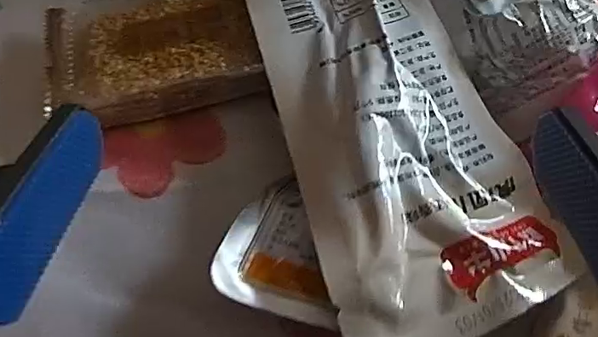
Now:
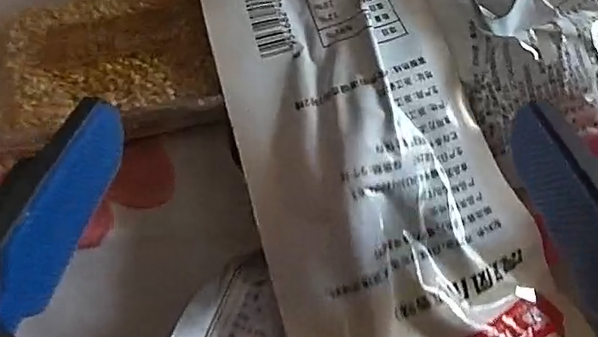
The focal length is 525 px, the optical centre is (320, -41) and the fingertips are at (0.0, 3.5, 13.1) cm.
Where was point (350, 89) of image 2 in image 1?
[360, 49]
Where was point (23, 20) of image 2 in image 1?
[102, 21]
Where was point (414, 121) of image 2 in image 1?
[416, 77]
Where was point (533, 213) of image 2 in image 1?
[526, 157]
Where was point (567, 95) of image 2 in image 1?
[553, 49]
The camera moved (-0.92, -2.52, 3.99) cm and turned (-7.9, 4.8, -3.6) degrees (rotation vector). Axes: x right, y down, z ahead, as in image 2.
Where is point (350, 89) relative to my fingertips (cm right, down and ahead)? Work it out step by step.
Match in image 1: (360, 49)
Lens distortion: small
Without the rotation = (360, 49) rotated by (7.9, -4.8, 3.6) degrees = (312, -23)
Disparity in y = -23 - 89 = -112 px
Pixels from centre = -23 - (-41) = 18 px
Depth = (focal length × move down - pixels from centre × move ahead) / disparity = (525 × (-2.52) - 18 × 3.99) / (-112) = (-1323 - 71.82) / (-112) = -1394.82 / (-112) = 12.5 cm
Right of the camera = (x - centre x) × depth / focal length = (350 - 320) × 12.5 / 525 = 0.7 cm
Down from the camera = (y - centre y) × depth / focal length = (89 - (-41)) × 12.5 / 525 = 3.1 cm
From the fingertips = (right, down, depth) - fingertips = (0.7, 3.1, 12.5) - (0.0, 3.5, 13.1) = (0.7, -0.4, -0.6) cm
Would the fingertips close on that exact spot? yes
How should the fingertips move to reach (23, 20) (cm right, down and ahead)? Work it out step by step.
Match in image 1: (102, 21)
Lens distortion: large, but it mostly cancels out here
Without the rotation = (102, 21) rotated by (7.9, -4.8, 3.6) degrees = (48, -66)
Disparity in y = -66 - 20 = -86 px
Pixels from centre = -66 - (-41) = -25 px
Depth = (focal length × move down - pixels from centre × move ahead) / disparity = (525 × (-2.52) - (-25) × 3.99) / (-86) = (-1323 - (-99.75)) / (-86) = -1223.25 / (-86) = 14.2 cm
Right of the camera ≈ -9.2 cm
Down from the camera ≈ 1.9 cm
From the fingertips = (right, down, depth) - fingertips = (-9.2, 1.9, 14.2) - (0.0, 3.5, 13.1) = (-9.2, -1.6, 1.1) cm
Would the fingertips close on that exact spot? no
